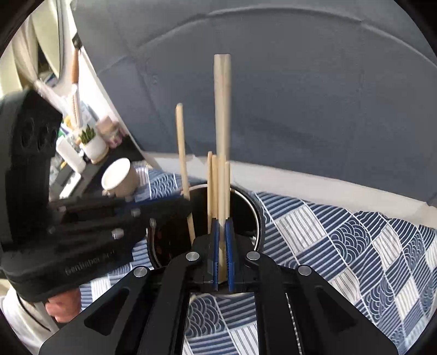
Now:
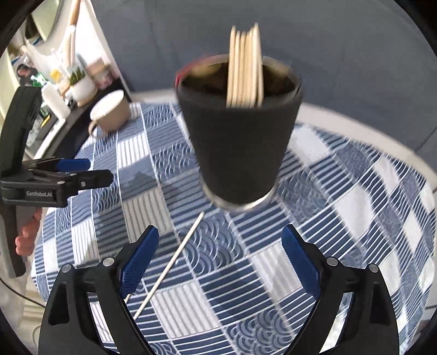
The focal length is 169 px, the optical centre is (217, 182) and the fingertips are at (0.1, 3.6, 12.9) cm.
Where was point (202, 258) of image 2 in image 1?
[192, 326]
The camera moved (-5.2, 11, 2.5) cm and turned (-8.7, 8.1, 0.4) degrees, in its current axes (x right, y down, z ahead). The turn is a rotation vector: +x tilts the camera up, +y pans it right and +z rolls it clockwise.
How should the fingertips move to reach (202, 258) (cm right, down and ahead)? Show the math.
In image 1: (192, 326)
Lens distortion: too large to triangulate
Depth by eye ~ 20.2 cm
Right of the camera ~ -2.0 cm
Down from the camera ~ 9.9 cm
From the fingertips = (right, down, depth) - fingertips = (-2.0, 9.9, 20.2) - (0.1, 3.6, 12.9) = (-2.1, 6.3, 7.3) cm
Would the fingertips close on that exact spot? no
